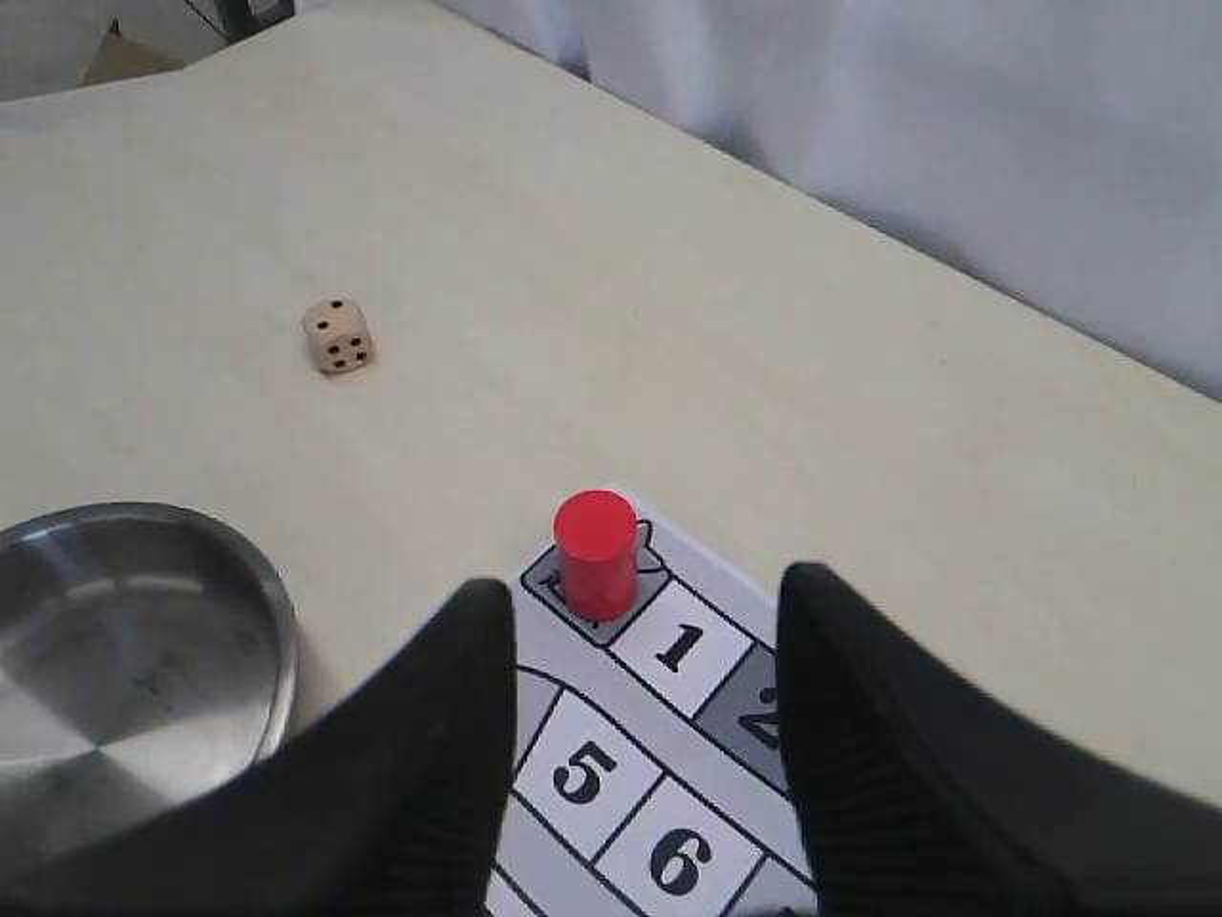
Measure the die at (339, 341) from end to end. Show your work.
Real size: about 3.8 cm
Edges: (326, 300), (349, 369)
Size in pixels = sqrt((349 - 326)^2 + (369 - 300)^2) = 73 px
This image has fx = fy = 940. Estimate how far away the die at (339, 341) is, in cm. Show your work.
Depth = focal length * real size / size in pixels = 940 * 3.8 / 73 = 48.9 cm
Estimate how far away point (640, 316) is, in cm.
53.5
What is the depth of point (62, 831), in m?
0.366
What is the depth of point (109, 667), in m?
0.405
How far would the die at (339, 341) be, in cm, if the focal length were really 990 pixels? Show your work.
Depth = focal length * real size / size in pixels = 990 * 3.8 / 73 = 51.5 cm
